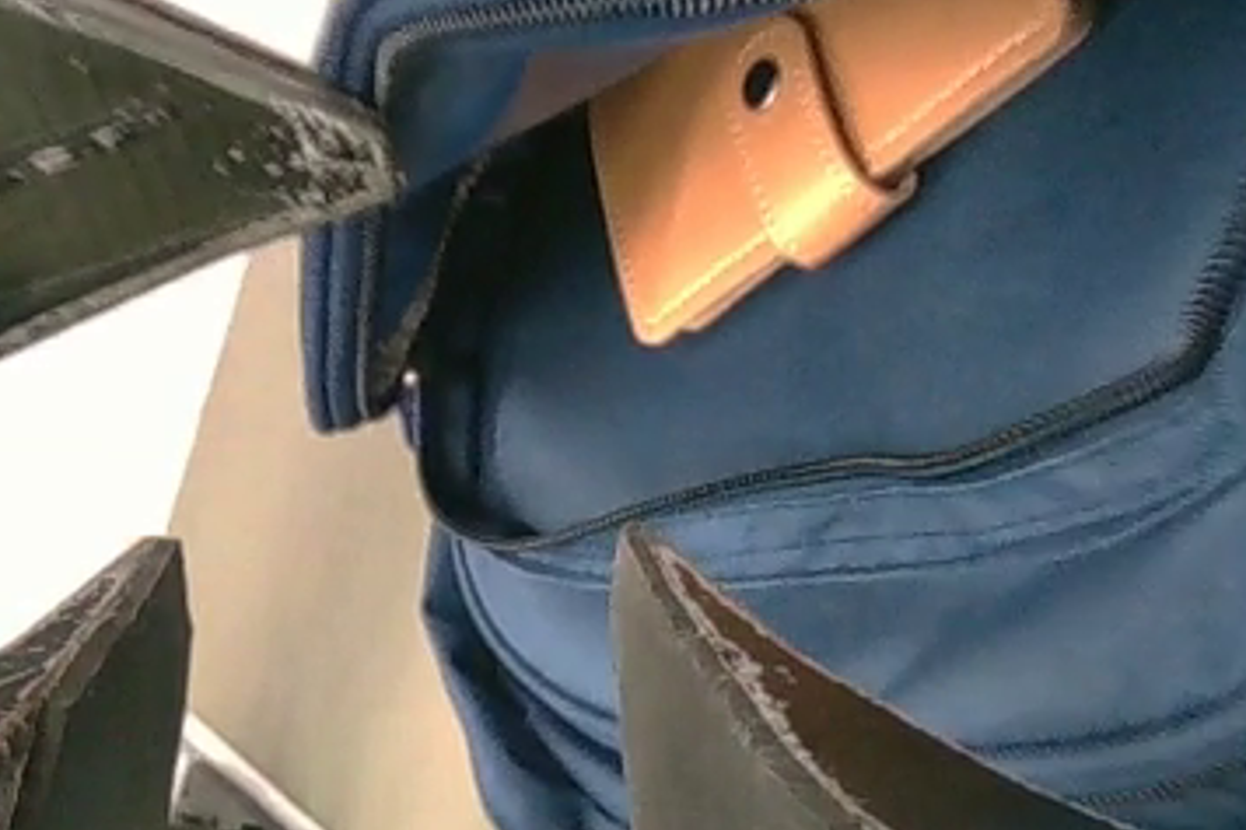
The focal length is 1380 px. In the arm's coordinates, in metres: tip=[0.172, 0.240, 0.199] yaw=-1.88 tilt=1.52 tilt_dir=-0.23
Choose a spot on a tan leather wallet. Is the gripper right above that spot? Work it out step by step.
Tan leather wallet: at (761, 148)
Going straight down, the gripper lands at: (1083, 761)
Error right in the image ≈ -0.009 m
Error up in the image ≈ 0.113 m
Image right, in the arm's axes = (cos(yaw), sin(yaw)) = (cos(-1.88), sin(-1.88)) = (-0.304, -0.953)
Image up, in the arm's axes = (-sin(yaw), cos(yaw)) = (0.953, -0.304)
Move = error right × image right + error up × image up = -0.009 × (-0.304, -0.953) + 0.113 × (0.953, -0.304) = (0.110, -0.026) m
New position = tip + move = (0.172, 0.240) + (0.110, -0.026) = (0.282, 0.214) m
Length of the move = √(0.110² + (-0.026)²) = 0.113 m
Lined up (within 0.02 m)? 0.113 ≥ 0.02, so no
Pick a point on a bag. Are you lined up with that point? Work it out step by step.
Bag: at (1132, 464)
Going straight down, the gripper lands at: (1083, 761)
Error right in the image ≈ 0.026 m
Error up in the image ≈ 0.036 m
Image right, in the arm's axes = (cos(yaw), sin(yaw)) = (cos(-1.88), sin(-1.88)) = (-0.304, -0.953)
Image up, in the arm's axes = (-sin(yaw), cos(yaw)) = (0.953, -0.304)
Move = error right × image right + error up × image up = 0.026 × (-0.304, -0.953) + 0.036 × (0.953, -0.304) = (0.026, -0.036) m
New position = tip + move = (0.172, 0.240) + (0.026, -0.036) = (0.198, 0.204) m
Length of the move = √(0.026² + (-0.036)²) = 0.044 m
Lined up (within 0.02 m)? 0.044 ≥ 0.02, so no
